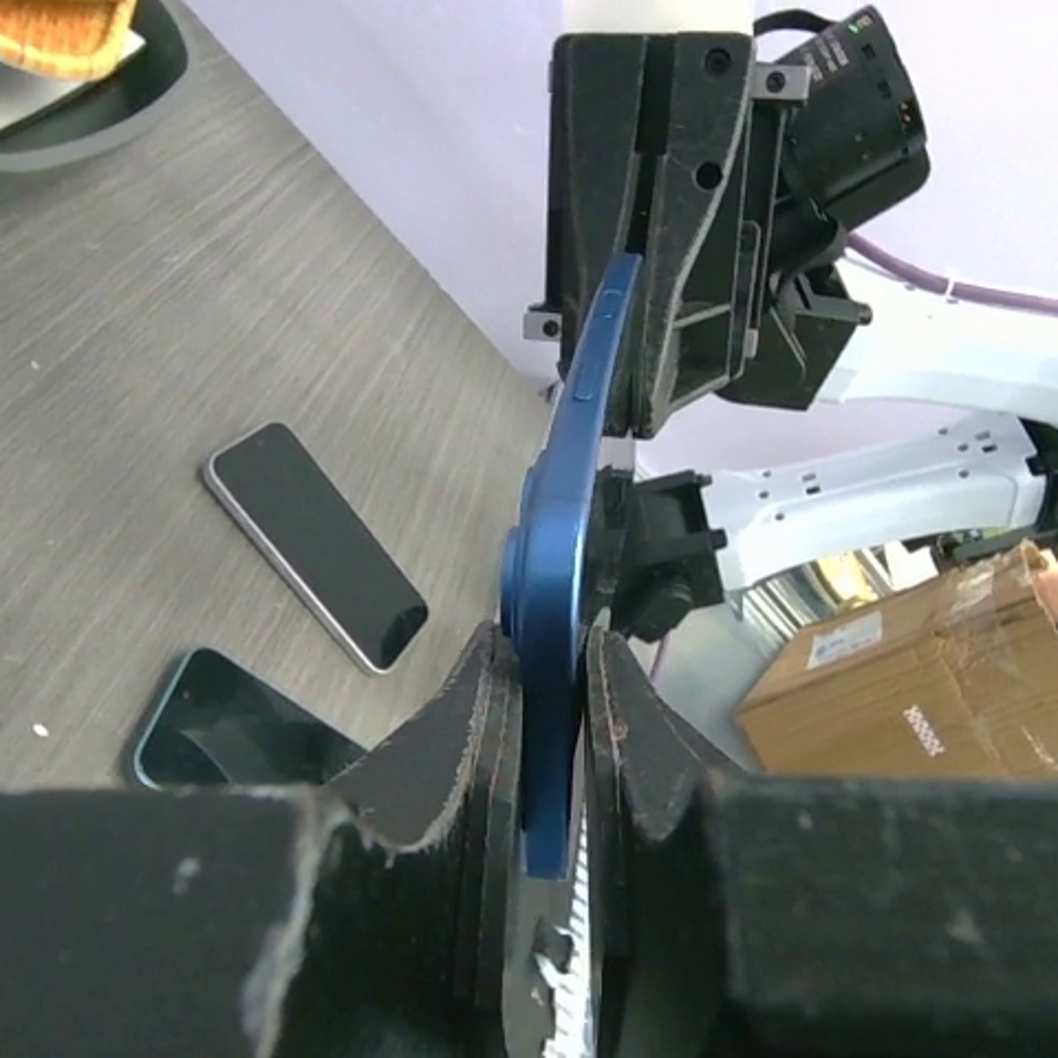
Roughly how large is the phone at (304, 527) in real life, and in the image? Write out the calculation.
Physical size ≈ 14.4 cm
Opposite edges: (236, 442), (403, 651)
Size in the image = √((403 - 236)² + (651 - 442)²) = 268 px
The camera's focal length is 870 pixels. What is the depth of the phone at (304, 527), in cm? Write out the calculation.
Distance = focal length · physical size / size in the image = 870 · 14.4 / 268 = 46.7 cm
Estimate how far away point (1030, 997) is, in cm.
2.9
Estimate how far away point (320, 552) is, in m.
0.47
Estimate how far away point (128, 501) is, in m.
0.40
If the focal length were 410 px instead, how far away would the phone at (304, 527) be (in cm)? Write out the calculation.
Distance = focal length · physical size / size in the image = 410 · 14.4 / 268 = 22.0 cm
